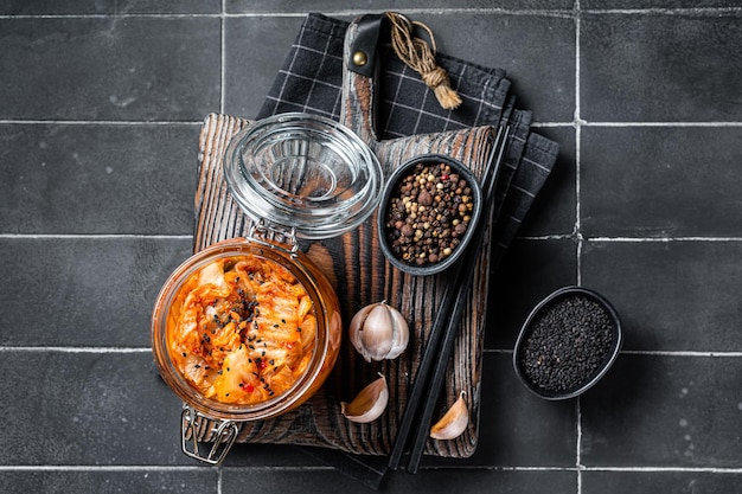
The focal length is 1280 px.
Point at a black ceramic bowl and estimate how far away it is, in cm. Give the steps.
Position in the image: (395, 192)
Endpoints: (404, 271), (449, 158)
Apparent span = √((449 - 404)² + (271 - 158)²) = 122 px
True span ≈ 7.7 cm
Depth = focal length × true span / apparent span = 1280 × 7.7 / 122 = 80.8 cm
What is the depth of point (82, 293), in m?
0.90
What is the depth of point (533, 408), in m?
0.89
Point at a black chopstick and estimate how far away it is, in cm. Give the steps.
Position in the image: (445, 328)
Endpoints: (395, 468), (506, 127)
Apparent span = √((506 - 395)² + (468 - 127)²) = 359 px
True span ≈ 23.1 cm
Depth = focal length × true span / apparent span = 1280 × 23.1 / 359 = 82.4 cm
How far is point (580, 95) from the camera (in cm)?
89.1
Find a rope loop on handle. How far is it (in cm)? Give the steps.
Position in the image: (422, 58)
Endpoints: (390, 12), (454, 108)
Apparent span = √((454 - 390)² + (108 - 12)²) = 115 px
True span ≈ 7.7 cm
Depth = focal length × true span / apparent span = 1280 × 7.7 / 115 = 85.7 cm
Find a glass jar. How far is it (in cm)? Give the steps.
Position in the image: (287, 206)
Endpoints: (192, 455), (325, 119)
Apparent span = √((325 - 192)² + (455 - 119)²) = 361 px
True span ≈ 21.1 cm
Depth = focal length × true span / apparent span = 1280 × 21.1 / 361 = 74.8 cm
